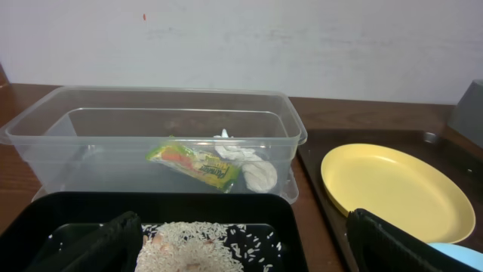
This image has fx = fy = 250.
Are my fingertips within 20 cm of the plate at (379, 180)? Yes or no? No
Horizontal and vertical move so the jaws point at the light blue bowl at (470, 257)? Jog 20 cm right and 12 cm down.
After a 10 cm push forward along its pointing axis, is the end effector still shy of the light blue bowl? Yes or no? No
